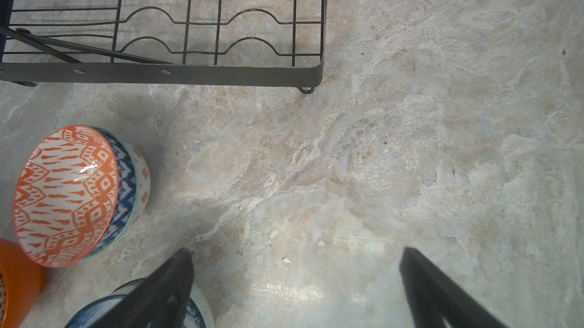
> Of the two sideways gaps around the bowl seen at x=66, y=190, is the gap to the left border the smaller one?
Yes.
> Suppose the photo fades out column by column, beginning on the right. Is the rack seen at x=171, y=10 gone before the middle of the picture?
No.
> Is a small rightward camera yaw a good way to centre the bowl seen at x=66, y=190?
No.
